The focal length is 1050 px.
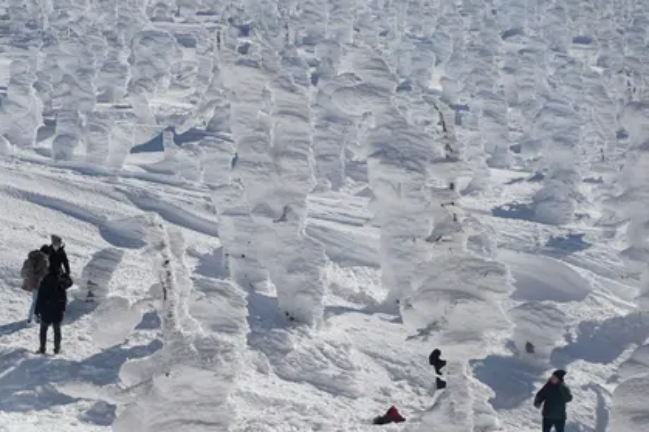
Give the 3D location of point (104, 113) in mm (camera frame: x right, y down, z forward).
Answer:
(-9015, -4222, 42762)

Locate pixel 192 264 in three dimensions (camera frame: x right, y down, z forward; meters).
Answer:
(-3.11, 1.13, 24.71)

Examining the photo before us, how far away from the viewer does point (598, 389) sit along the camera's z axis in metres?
22.0

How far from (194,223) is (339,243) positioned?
4104mm

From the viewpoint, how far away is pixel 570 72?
71414mm

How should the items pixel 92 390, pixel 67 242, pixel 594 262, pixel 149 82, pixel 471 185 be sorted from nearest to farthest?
pixel 92 390
pixel 67 242
pixel 594 262
pixel 471 185
pixel 149 82

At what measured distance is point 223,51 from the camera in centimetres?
2385

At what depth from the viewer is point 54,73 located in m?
54.9

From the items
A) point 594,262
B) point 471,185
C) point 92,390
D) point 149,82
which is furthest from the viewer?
point 149,82

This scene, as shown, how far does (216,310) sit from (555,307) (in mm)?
8319

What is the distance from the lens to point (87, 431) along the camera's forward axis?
14.7 m

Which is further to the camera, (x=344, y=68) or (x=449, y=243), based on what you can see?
(x=344, y=68)

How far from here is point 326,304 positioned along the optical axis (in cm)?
2411

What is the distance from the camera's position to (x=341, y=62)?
228 feet

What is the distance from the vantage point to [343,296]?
25074mm

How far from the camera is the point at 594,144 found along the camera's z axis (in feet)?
195

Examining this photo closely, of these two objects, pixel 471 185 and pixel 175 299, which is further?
pixel 471 185

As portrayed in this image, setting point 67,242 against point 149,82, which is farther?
point 149,82

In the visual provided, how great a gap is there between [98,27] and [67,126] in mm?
29531

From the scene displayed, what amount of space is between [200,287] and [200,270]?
5514 mm

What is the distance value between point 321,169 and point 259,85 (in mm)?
18834

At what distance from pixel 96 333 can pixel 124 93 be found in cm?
3948

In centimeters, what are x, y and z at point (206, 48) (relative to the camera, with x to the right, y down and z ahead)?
(-837, -1174, 7479)
